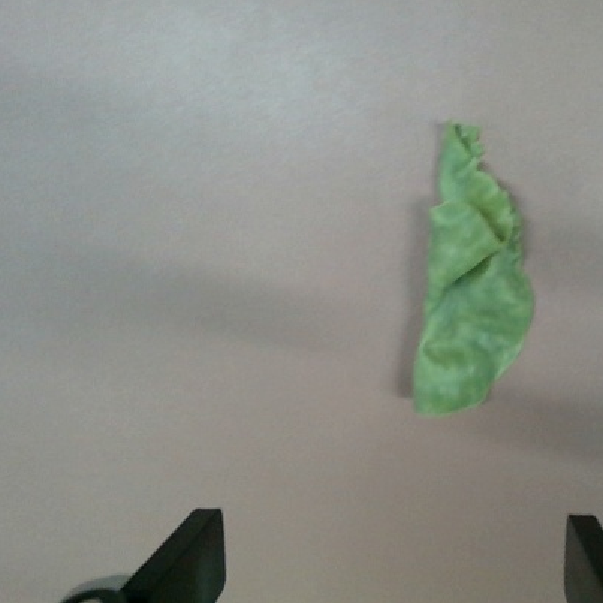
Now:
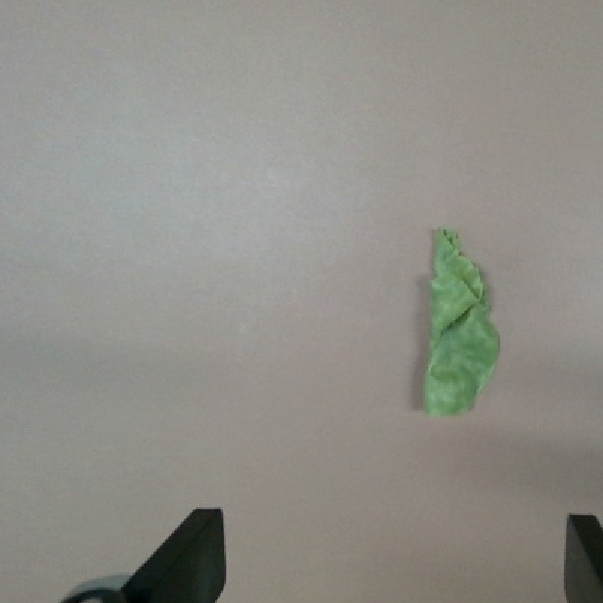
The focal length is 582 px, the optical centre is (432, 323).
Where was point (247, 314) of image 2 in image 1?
[156, 246]
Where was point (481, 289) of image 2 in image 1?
[510, 226]
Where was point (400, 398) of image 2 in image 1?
[380, 379]
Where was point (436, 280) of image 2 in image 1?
[439, 208]
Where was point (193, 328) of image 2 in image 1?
[80, 262]
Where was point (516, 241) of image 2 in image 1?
[574, 148]
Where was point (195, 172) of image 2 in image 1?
[59, 13]
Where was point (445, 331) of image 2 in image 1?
[449, 289]
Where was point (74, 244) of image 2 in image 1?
out of view
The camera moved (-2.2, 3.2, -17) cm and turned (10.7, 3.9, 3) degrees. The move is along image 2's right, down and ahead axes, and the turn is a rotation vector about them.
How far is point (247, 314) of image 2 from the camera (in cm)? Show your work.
Same point in image 1: (156, 246)
Lens distortion: small
Corrected for the turn = (156, 246) rotated by (-10.7, -3.9, -3) degrees = (106, 370)
Disparity in x = 106 - 247 = -141 px
Pixels from centre = 106 - 432 = -326 px
Depth = (focal length × move right - pixels from centre × move ahead) / disparity = (582 × (-2.2) - (-326) × (-17)) / (-141) = (-1280.4 - 5542) / (-141) = -6822.4 / (-141) = 48.4 cm
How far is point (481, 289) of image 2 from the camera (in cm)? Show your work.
Same point in image 1: (510, 226)
Lens distortion: small
Corrected for the turn = (510, 226) rotated by (-10.7, -3.9, -3) degrees = (467, 333)
Disparity in y = 333 - 289 = 44 px
Pixels from centre = 333 - 323 = 10 px
Depth = (focal length × move down - pixels from centre × move ahead) / disparity = (582 × 3.2 - 10 × (-17)) / 44 = (1862.4 - (-170)) / 44 = 2032.4 / 44 = 46.2 cm
